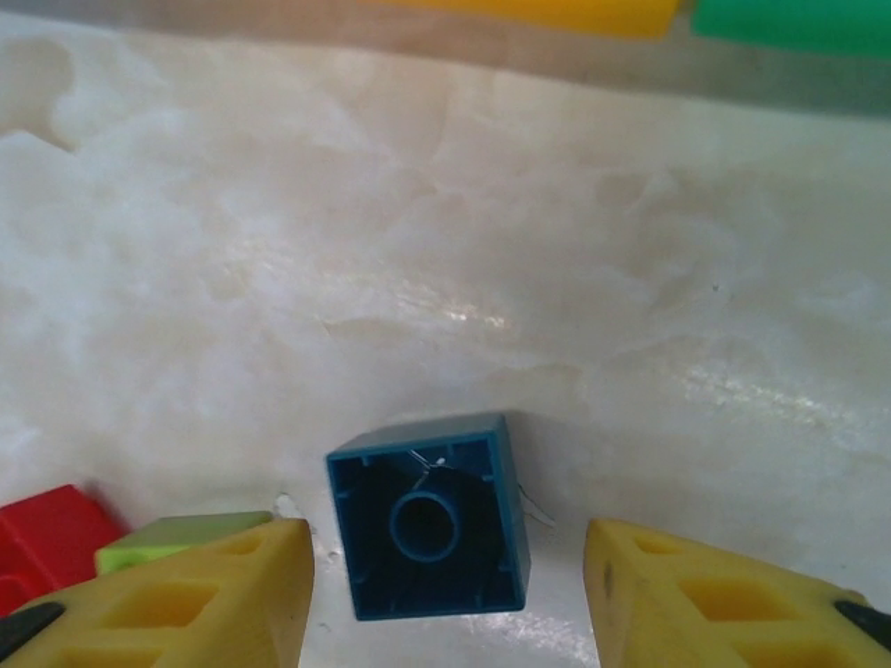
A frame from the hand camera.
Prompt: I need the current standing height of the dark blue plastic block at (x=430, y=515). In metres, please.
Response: 0.026

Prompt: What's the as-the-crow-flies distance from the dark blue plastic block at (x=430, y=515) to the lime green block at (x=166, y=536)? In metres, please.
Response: 0.063

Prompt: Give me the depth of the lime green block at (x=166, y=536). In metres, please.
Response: 0.121

